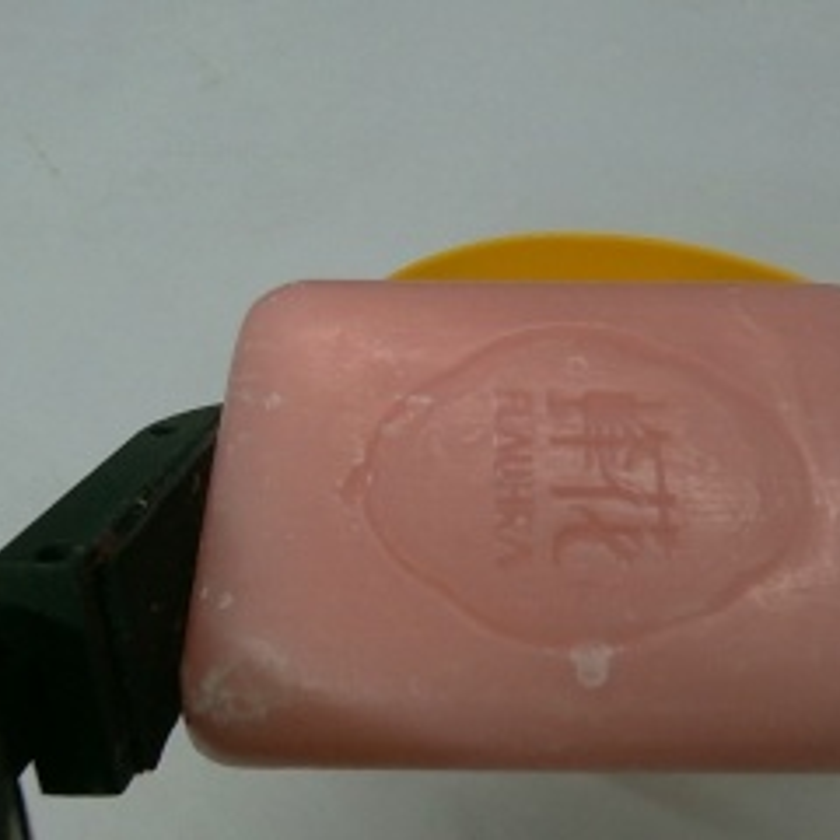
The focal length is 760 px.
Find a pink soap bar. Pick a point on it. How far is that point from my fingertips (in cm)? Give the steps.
Where the fingertips would meet: at (548, 463), depth ~ 11.2 cm
Pink soap bar: at (579, 540), depth ~ 7.1 cm
Forward = object depth - fingertip depth = 7.1 - 11.2 = -4.1 cm
Right of the fingertips ~ 0.0 cm
Down from the fingertips ~ 0.5 cm
Straight-line distance = sqrt(forward**2 + right**2 + down**2) = sqrt((-4.1)**2 + 0.0**2 + 0.5**2) = 4.1 cm
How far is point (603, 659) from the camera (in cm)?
6.7
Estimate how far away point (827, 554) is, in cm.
7.1
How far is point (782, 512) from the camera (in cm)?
7.3
